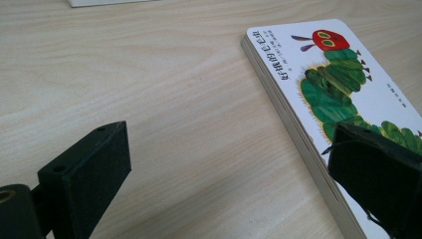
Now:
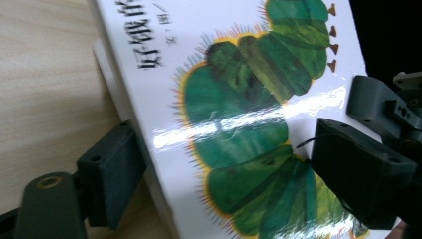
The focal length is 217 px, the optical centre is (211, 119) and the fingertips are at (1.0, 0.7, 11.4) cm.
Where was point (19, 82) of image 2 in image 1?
[216, 71]
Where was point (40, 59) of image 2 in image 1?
[220, 56]
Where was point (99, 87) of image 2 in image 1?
[248, 69]
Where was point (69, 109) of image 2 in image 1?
[241, 84]
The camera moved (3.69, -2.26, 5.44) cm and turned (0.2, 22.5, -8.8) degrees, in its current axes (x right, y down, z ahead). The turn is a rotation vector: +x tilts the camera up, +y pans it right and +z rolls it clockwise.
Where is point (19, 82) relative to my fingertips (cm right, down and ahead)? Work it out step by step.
In image 1: (216, 71)
Lens distortion: small
With the camera's turn undone = (216, 71) rotated by (-0.2, -22.5, 8.8) degrees = (135, 63)
Parallax in x = 135 - 19 = 116 px
Pixels from centre = 135 - 211 = -76 px
Depth = (focal length * move right - pixels from centre * move ahead) / parallax = (217 * 3.69 - (-76) * 5.44) / 116 = (800.73 - (-413.44)) / 116 = 1214.17 / 116 = 10.5 cm
Right of the camera = (x - centre x) * depth / focal length = (19 - 211) * 10.5 / 217 = -9.3 cm
Down from the camera = (y - centre y) * depth / focal length = (82 - 119) * 10.5 / 217 = -1.8 cm
Offset = (right, down, depth) - fingertips = (-9.3, -1.8, 10.5) - (1.0, 0.7, 11.4) = (-10.3, -2.5, -0.9) cm
Would the fingertips close on that exact spot? no
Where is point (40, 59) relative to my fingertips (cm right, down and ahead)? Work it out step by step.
In image 1: (220, 56)
Lens distortion: small
With the camera's turn undone = (220, 56) rotated by (-0.2, -22.5, 8.8) degrees = (142, 49)
Parallax in x = 142 - 40 = 102 px
Pixels from centre = 142 - 211 = -69 px
Depth = (focal length * move right - pixels from centre * move ahead) / parallax = (217 * 3.69 - (-69) * 5.44) / 102 = (800.73 - (-375.36)) / 102 = 1176.09 / 102 = 11.5 cm
Right of the camera: about -9.2 cm
Down from the camera: about -3.3 cm
Offset = (right, down, depth) - fingertips = (-9.2, -3.3, 11.5) - (1.0, 0.7, 11.4) = (-10.2, -4.0, 0.1) cm
Would the fingertips close on that exact spot? no
